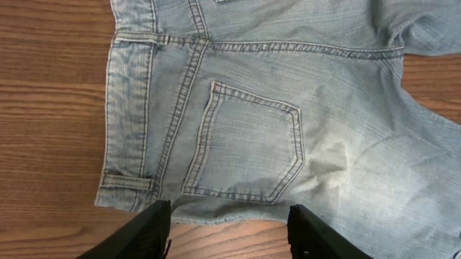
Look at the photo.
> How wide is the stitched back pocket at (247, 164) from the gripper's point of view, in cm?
13.0 cm
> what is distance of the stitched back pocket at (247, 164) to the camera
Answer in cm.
27.8 cm
